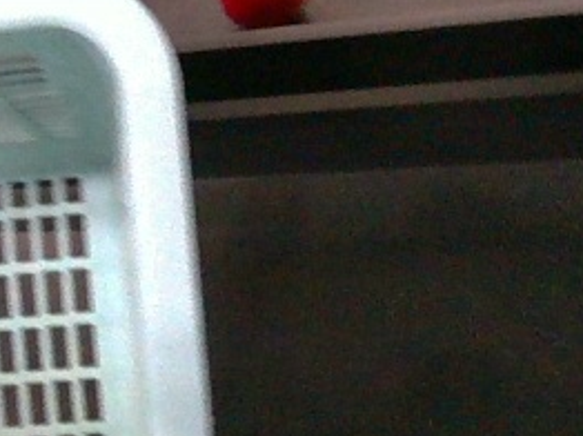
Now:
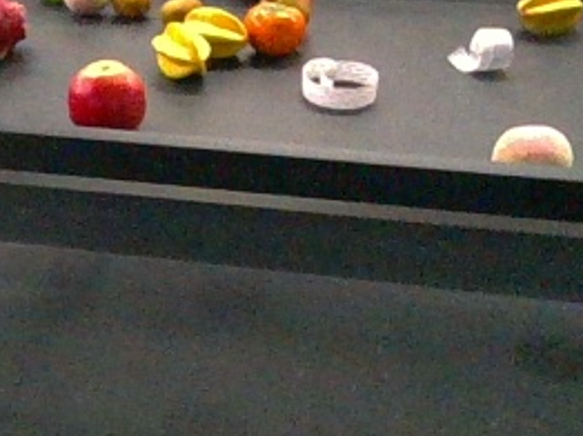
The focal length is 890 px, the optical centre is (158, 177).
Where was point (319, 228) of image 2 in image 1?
[551, 109]
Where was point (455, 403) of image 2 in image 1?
out of view
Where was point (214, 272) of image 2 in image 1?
[430, 177]
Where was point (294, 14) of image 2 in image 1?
out of view
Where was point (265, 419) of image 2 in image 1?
[529, 358]
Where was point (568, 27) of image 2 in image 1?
out of view
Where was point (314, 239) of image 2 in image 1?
[546, 122]
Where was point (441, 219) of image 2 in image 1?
out of view
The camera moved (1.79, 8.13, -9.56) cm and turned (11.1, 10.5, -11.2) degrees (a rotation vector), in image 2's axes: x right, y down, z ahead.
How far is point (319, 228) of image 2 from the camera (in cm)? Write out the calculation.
Match in image 1: (551, 109)
Lens distortion: small
With the camera's turn undone = (551, 109) rotated by (-11.1, -10.5, 11.2) degrees = (361, 339)
Disparity in y = 339 - 228 = 111 px
Pixels from centre = 339 - 177 = 162 px
Depth = (focal length * move down - pixels from centre * move ahead) / disparity = (890 * 8.13 - 162 * (-9.56)) / 111 = (7235.7 - (-1548.72)) / 111 = 8784.42 / 111 = 79.1 cm
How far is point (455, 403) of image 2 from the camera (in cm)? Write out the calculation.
Match in image 1: out of view, so can't triangulate
Estimated depth: about 67.5 cm
